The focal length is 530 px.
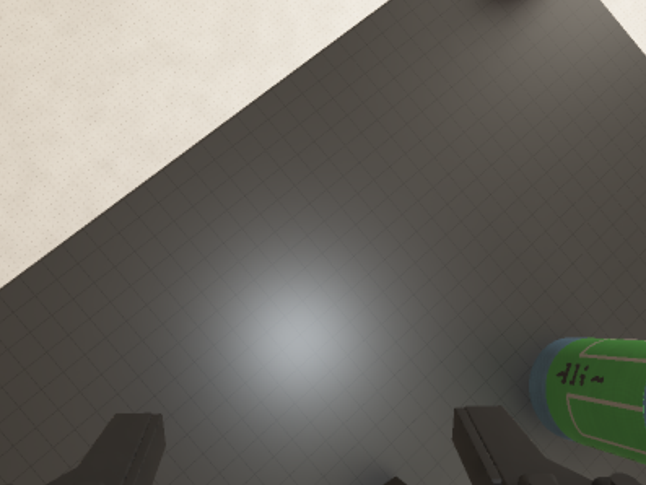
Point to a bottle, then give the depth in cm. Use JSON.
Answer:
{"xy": [627, 399], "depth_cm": 24.0}

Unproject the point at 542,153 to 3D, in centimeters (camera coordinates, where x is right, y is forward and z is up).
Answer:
(13.4, 33.3, 5.4)

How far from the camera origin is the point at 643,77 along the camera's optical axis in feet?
1.18

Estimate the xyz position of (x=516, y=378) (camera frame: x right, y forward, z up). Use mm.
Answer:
(111, 307, -78)

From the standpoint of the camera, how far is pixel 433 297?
0.993 feet

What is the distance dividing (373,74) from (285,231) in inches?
4.31

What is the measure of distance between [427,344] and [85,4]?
114.6 cm

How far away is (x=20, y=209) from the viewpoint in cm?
102.0

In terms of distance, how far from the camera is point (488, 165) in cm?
32.3

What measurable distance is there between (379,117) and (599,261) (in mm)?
160

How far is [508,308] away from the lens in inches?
12.29

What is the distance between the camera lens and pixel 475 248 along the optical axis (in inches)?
12.33

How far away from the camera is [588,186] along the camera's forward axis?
1.105 ft

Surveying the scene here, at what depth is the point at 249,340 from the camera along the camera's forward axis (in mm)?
275
